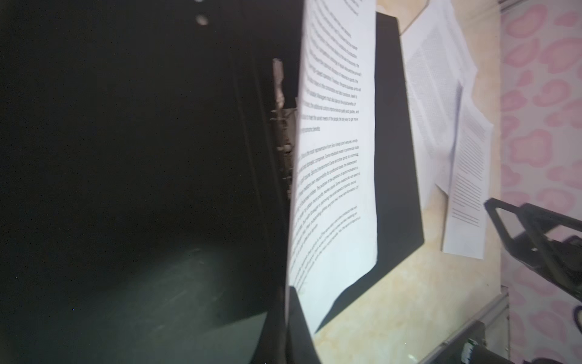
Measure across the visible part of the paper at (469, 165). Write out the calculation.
Actual size ~ 29.7 cm
Opposite edges: (462, 255), (475, 107)
Size in pixels = sqrt((475 - 462)**2 + (255 - 107)**2) = 149 px
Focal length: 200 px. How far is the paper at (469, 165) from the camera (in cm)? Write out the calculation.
Distance from the camera = focal length * actual size / size in pixels = 200 * 29.7 / 149 = 39.9 cm
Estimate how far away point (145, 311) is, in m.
0.130
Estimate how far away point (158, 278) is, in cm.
13.3
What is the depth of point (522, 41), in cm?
54.2
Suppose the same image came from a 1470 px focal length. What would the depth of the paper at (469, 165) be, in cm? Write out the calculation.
Distance from the camera = focal length * actual size / size in pixels = 1470 * 29.7 / 149 = 293.0 cm
